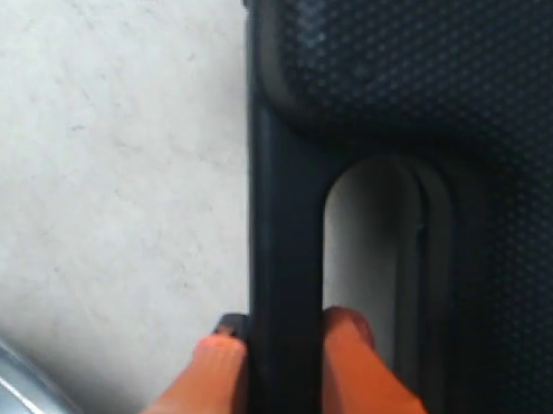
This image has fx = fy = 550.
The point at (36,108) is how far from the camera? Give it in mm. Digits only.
163
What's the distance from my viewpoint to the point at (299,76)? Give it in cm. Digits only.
8.8
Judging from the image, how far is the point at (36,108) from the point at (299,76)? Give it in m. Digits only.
0.105
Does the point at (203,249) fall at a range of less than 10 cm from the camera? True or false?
false
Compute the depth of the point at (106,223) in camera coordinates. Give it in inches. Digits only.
6.6
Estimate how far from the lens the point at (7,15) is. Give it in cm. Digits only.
16.1
